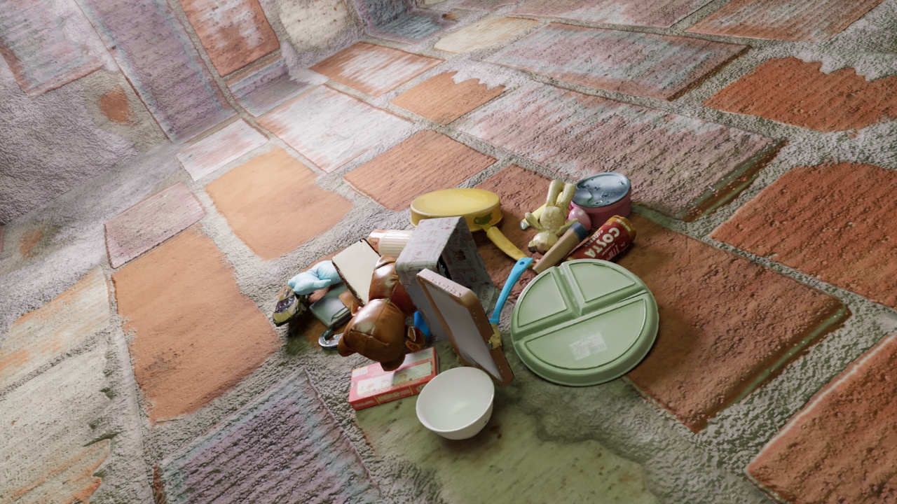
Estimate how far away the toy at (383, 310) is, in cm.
108.7
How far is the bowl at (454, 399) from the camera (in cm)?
93.8
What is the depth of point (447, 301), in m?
0.922
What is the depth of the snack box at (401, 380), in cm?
107.0
